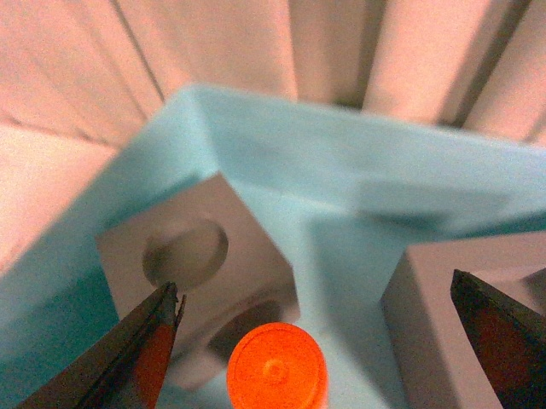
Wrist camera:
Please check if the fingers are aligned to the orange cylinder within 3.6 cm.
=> no
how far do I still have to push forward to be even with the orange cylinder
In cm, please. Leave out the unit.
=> 1.8
